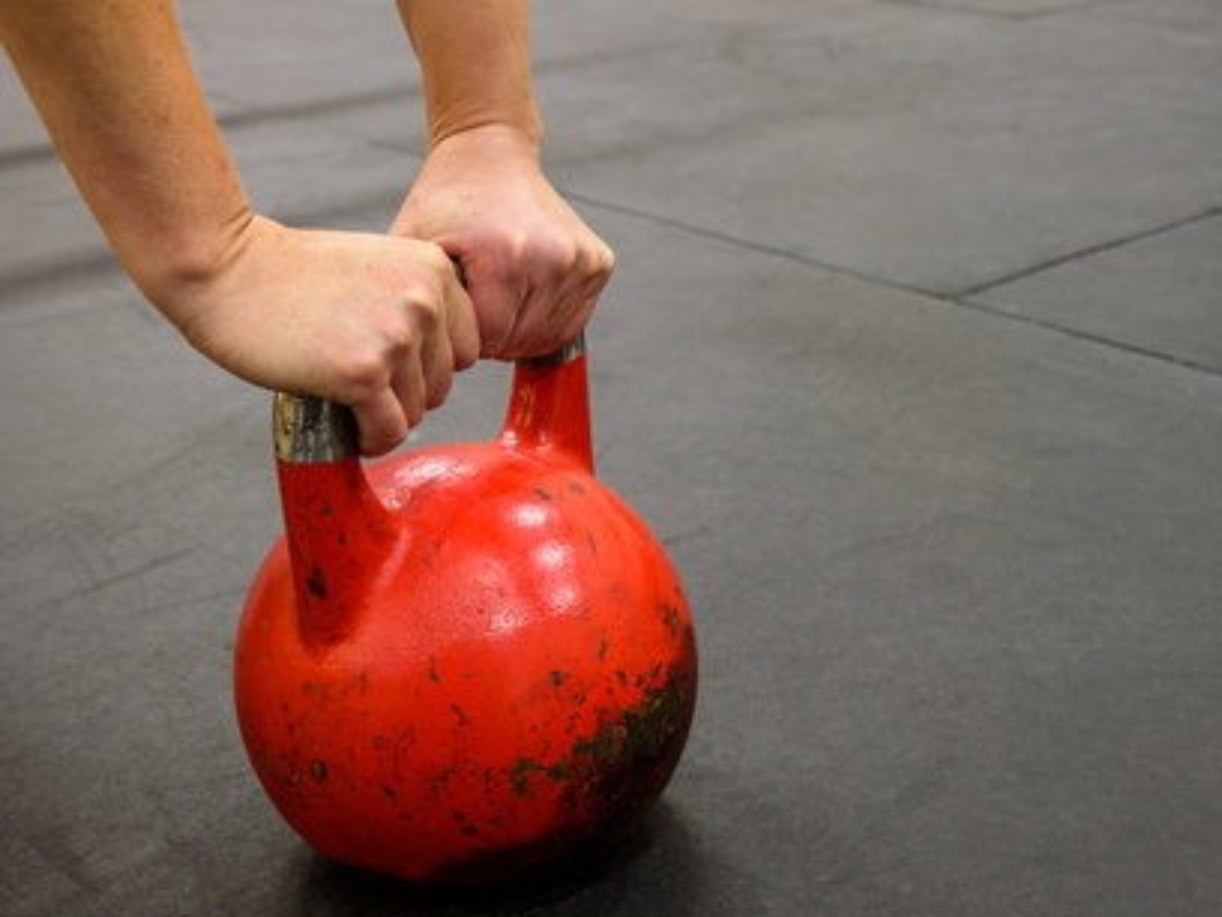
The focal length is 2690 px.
| the red kettlebell at (465, 645) z distance from camera | 1.2 meters. |
| measured depth of the kettlebell handle at (342, 427) | 1.2 meters. |
| which farther the spot at pixel (202, 831) or the spot at pixel (989, 579) | The spot at pixel (989, 579). |
| est. distance the red kettlebell at (465, 645) to the kettlebell handle at (342, 427) | 0.1 meters. |
